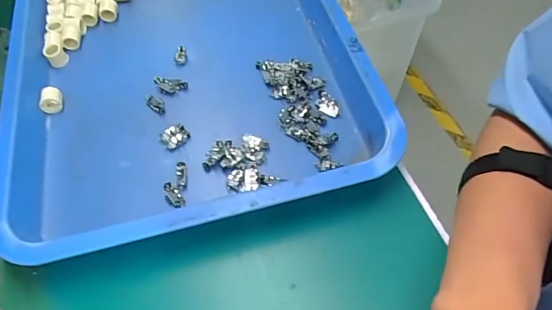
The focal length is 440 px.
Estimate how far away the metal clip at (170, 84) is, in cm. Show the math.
Edge pixels: (153, 82), (188, 86)
Real size ≈ 3.4 cm
Size in the image = √((188 − 153)² + (86 − 82)²) = 35 px
Distance = focal length × real size ÷ size in the image = 440 × 3.4 ÷ 35 = 42.7 cm
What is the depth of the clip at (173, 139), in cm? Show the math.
Edge pixels: (164, 144), (185, 128)
Real size ≈ 2.5 cm
Size in the image = √((185 − 164)² + (144 − 128)²) = 26 px
Distance = focal length × real size ÷ size in the image = 440 × 2.5 ÷ 26 = 42.3 cm
